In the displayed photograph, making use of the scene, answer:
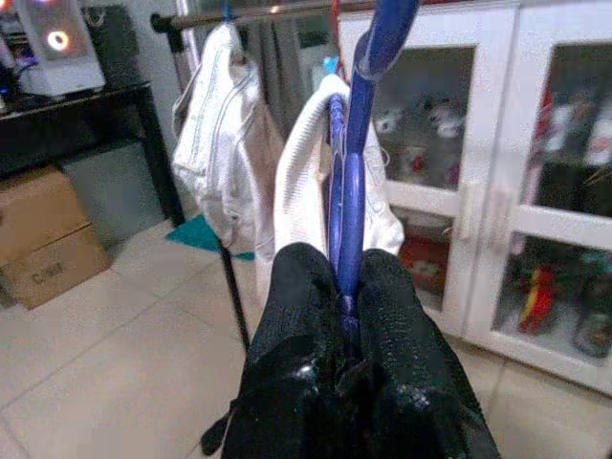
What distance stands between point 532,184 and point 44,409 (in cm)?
120.9

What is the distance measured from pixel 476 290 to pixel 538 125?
374 millimetres

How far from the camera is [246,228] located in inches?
20.81

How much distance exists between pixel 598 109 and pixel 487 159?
18.3cm

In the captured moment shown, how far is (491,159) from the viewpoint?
2.427ft

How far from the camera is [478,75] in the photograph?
0.693 m

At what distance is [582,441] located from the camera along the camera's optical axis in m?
0.796

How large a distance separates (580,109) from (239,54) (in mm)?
580

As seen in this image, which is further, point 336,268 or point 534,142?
point 534,142

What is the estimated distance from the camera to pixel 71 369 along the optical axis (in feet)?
3.403

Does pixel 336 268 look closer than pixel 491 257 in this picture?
Yes

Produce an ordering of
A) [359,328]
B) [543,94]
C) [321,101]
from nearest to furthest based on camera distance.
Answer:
[359,328]
[321,101]
[543,94]

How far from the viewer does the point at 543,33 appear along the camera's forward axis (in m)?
0.609

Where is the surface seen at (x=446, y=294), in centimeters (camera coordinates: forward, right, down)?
(91.8, 33.2, 16.3)

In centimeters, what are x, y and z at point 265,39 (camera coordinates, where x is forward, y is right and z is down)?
(113.6, -11.9, -54.5)

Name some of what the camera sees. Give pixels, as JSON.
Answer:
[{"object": "blue hanger", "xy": [355, 143]}]

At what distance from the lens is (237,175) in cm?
46.5

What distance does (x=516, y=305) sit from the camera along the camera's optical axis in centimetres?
91.9
